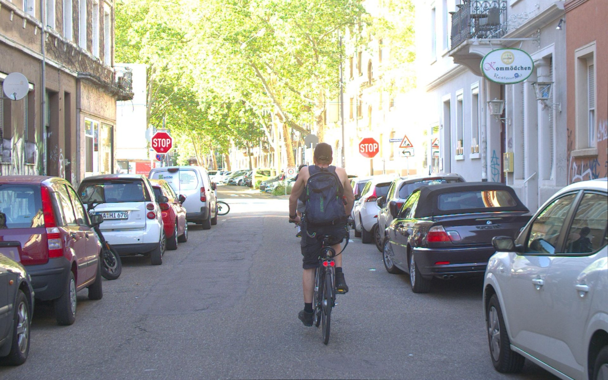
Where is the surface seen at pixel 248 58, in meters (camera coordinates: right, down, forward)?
(-3.27, -7.73, 66.07)

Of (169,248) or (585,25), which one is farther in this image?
(585,25)

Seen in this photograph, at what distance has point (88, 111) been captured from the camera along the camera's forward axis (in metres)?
34.1

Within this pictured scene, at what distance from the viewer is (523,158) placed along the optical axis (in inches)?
1008

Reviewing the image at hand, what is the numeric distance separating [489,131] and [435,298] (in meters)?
17.2

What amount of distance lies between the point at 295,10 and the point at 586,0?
43.2 metres

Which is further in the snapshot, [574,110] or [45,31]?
[45,31]

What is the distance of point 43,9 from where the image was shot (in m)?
28.2

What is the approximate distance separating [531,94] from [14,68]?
474 inches

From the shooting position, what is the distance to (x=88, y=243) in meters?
11.6

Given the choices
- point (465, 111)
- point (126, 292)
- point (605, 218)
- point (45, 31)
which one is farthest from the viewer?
point (465, 111)

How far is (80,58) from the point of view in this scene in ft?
108

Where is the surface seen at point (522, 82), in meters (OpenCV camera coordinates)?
(4.66, -2.17, 22.90)

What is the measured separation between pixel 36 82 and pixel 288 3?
39051mm

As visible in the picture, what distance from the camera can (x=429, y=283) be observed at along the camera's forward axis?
13572mm

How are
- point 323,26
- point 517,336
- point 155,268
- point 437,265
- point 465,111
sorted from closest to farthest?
1. point 517,336
2. point 437,265
3. point 155,268
4. point 465,111
5. point 323,26

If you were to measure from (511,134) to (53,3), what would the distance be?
502 inches

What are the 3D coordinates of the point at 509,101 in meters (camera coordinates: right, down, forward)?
(4.92, -1.99, 25.83)

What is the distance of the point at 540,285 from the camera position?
23.6 feet

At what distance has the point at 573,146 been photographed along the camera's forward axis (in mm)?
21068

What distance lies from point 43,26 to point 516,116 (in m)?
12.2

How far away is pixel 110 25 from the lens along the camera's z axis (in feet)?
126
